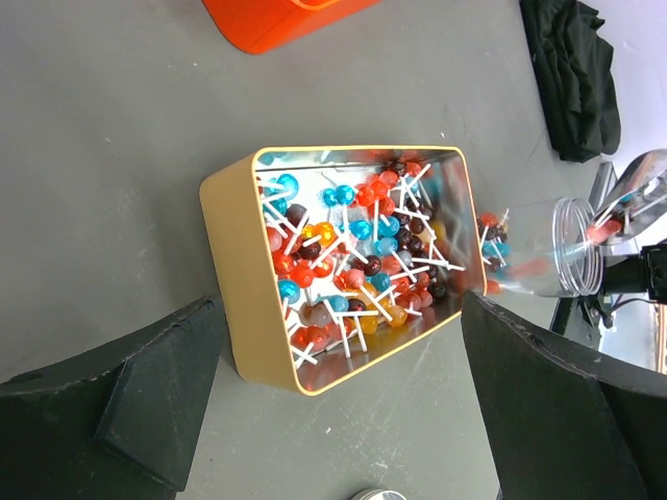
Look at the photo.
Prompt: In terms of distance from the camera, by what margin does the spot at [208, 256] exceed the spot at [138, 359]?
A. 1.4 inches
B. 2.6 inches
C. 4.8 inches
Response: C.

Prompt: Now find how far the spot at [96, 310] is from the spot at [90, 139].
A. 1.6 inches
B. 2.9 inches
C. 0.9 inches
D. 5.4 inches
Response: B.

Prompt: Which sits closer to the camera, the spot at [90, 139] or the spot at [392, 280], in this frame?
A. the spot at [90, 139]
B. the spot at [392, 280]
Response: A.

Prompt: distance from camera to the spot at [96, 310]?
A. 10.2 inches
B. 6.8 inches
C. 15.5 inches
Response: B.

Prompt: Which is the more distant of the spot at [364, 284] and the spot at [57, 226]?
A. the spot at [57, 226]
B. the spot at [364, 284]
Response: B.

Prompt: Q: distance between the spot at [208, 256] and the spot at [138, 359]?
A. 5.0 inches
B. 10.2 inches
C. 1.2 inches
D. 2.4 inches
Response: A.

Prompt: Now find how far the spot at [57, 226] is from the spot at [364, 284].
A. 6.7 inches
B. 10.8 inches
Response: A.

